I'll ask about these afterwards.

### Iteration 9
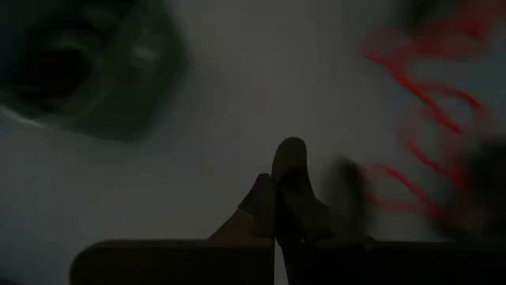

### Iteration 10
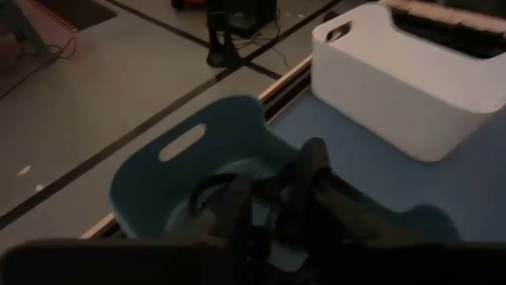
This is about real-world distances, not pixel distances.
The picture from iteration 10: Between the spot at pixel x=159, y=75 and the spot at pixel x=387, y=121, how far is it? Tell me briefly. ~1.890 m
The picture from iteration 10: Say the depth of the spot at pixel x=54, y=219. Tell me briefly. Somewhere near 1.179 m.
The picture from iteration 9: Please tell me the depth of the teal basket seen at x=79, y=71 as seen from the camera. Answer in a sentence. The depth is 0.250 m.
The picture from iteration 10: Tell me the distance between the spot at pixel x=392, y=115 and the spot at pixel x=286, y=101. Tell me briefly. Roughly 0.127 m.
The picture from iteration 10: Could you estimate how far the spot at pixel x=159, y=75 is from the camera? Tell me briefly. Estimated at 1.888 m.
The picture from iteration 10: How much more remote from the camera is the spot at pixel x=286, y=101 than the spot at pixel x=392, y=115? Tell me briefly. Close to 0.072 m.
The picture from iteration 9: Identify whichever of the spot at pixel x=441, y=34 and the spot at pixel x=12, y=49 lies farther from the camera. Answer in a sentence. The spot at pixel x=12, y=49 is more distant.
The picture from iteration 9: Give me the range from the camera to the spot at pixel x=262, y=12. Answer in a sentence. Its depth is about 0.254 m.
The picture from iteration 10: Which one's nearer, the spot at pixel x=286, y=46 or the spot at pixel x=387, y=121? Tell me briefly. The spot at pixel x=387, y=121, it seems.
